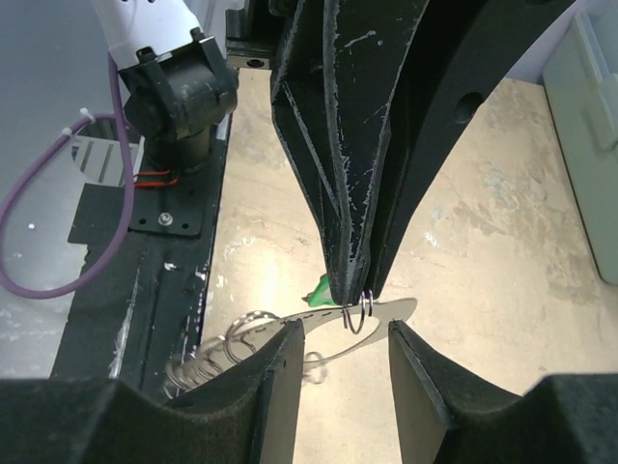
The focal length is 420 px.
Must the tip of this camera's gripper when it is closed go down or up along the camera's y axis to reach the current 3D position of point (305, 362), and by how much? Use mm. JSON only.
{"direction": "down", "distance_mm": 97}

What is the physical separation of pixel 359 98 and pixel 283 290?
34.9 cm

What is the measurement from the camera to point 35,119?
1.531 ft

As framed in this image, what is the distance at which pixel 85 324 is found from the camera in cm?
38.2

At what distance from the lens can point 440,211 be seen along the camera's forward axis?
52.0 centimetres

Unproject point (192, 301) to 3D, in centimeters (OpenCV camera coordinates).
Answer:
(-11.0, 6.6, 41.1)

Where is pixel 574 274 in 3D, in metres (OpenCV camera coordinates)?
(0.347, 0.055, 0.513)

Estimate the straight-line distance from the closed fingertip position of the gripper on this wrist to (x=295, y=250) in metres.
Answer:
0.312

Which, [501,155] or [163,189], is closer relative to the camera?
[163,189]

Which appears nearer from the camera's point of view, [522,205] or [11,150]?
[11,150]

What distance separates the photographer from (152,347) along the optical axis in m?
0.385

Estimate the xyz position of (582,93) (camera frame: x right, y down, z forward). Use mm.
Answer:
(395, -201, 566)

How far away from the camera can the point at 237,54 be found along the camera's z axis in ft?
0.478

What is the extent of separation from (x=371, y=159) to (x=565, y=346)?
0.477 m

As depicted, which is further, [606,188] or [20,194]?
[606,188]

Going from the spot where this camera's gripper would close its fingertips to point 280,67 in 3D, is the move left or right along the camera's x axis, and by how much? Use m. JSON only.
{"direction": "left", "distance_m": 0.022}

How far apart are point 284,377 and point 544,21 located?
0.317 feet

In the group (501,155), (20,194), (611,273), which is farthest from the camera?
(501,155)

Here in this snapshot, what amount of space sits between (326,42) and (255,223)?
381mm

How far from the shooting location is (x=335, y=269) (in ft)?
0.477

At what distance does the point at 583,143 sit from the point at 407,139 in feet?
1.908

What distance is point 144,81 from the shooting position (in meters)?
0.344

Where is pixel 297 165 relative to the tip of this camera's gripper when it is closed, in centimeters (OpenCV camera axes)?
(-1.7, -5.3, 1.1)

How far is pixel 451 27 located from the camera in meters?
0.092

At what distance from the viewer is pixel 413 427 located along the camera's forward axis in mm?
87

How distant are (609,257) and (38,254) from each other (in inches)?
24.99

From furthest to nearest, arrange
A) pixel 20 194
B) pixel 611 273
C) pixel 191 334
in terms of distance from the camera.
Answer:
pixel 611 273 > pixel 20 194 > pixel 191 334
